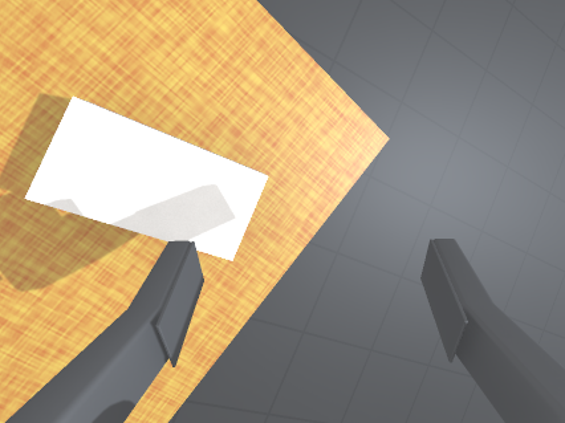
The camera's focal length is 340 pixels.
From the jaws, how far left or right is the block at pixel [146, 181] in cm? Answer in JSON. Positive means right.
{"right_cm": -8.2}
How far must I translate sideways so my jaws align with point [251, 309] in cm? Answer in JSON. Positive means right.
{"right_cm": -4.0}
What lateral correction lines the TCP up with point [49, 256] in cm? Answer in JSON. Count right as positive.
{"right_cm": -13.7}
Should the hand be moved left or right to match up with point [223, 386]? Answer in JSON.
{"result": "left"}
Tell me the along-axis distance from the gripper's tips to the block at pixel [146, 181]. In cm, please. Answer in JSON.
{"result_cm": 5.4}
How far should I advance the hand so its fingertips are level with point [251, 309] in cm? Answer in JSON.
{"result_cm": 5.1}
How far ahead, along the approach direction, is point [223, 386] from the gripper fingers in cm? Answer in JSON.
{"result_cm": 2.5}
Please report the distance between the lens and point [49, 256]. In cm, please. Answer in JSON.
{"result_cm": 17.6}
